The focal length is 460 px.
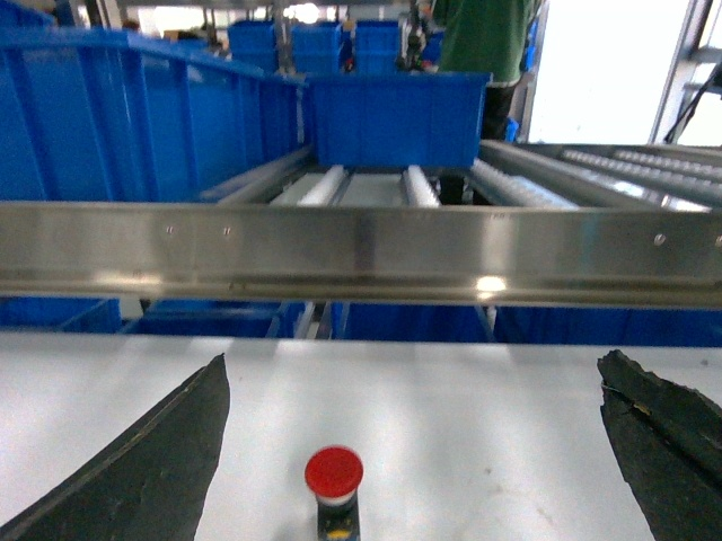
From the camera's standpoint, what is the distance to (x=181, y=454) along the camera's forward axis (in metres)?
0.083

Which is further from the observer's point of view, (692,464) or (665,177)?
(665,177)

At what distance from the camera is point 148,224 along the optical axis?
1.409ft

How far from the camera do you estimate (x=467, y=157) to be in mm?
914

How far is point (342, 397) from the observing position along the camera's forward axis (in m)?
0.454

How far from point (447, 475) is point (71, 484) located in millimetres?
358

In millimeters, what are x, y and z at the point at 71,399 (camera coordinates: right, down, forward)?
(-299, 122, 455)

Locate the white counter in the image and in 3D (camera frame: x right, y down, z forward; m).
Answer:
[474, 417], at (0.102, 0.133, 0.432)

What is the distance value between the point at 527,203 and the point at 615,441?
0.557 meters

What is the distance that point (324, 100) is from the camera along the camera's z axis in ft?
2.882

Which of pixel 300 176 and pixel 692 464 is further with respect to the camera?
pixel 300 176

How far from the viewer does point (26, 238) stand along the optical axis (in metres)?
0.440

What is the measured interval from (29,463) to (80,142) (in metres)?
0.291

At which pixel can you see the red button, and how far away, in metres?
(333, 487), 0.288 metres

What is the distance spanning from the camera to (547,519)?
1.126 feet

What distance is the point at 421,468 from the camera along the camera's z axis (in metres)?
0.384

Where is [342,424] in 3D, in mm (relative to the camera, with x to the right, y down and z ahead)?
(-24, 136, 424)

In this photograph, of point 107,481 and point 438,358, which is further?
point 438,358

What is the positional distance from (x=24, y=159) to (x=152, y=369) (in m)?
0.239
